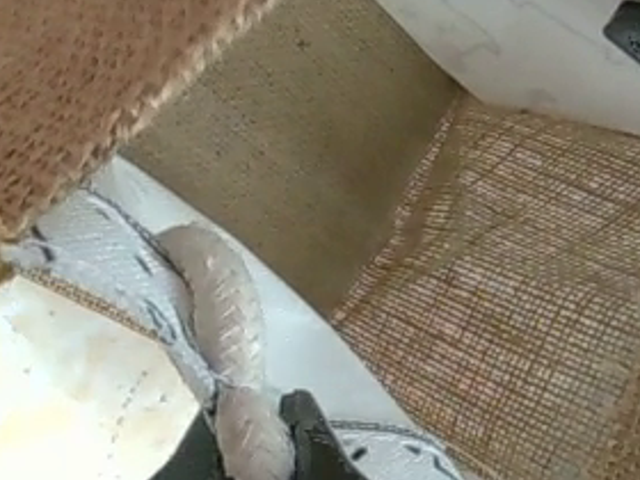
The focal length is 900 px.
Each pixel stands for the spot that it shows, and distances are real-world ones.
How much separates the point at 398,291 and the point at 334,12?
92mm

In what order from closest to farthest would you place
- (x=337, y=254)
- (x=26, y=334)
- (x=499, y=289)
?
(x=26, y=334) < (x=499, y=289) < (x=337, y=254)

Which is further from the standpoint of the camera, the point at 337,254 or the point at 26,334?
the point at 337,254

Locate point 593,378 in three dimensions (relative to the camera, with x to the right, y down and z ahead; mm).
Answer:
(74, 38, 247)

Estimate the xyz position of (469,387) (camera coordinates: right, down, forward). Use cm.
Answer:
(4.4, 4.4, 26.4)

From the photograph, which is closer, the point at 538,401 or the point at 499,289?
the point at 538,401

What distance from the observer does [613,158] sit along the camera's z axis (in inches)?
10.37

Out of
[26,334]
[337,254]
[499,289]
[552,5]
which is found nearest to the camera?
[552,5]

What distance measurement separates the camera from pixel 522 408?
0.253m

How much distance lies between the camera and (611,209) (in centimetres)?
26.0

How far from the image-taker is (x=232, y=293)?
0.434 ft

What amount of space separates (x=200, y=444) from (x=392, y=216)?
21.1cm

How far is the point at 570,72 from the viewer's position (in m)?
0.248

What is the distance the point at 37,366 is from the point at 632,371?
0.166 metres

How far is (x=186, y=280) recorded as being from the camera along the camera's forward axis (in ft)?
0.440

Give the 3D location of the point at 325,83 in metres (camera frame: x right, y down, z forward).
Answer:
(0.001, -0.049, 0.286)

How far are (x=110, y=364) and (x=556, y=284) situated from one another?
0.442ft

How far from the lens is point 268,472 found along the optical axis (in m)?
0.104

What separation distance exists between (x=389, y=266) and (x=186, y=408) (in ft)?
0.282

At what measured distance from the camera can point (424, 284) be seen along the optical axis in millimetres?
292

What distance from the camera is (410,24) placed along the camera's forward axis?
287 mm
